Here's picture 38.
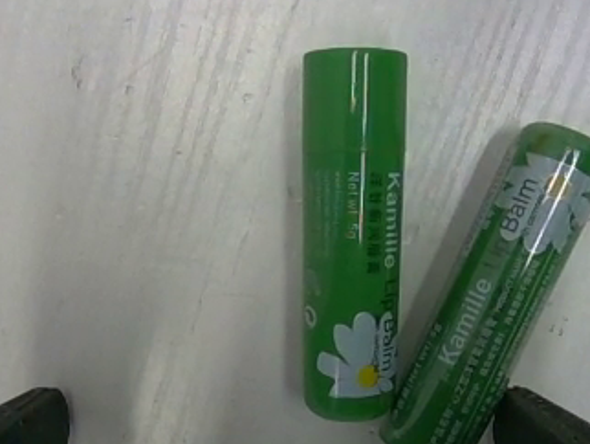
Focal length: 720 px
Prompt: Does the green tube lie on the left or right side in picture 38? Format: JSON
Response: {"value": "right"}

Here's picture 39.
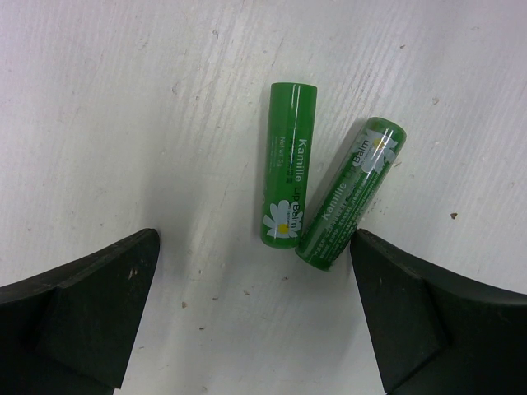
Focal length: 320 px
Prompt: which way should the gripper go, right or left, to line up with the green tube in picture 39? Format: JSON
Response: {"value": "right"}

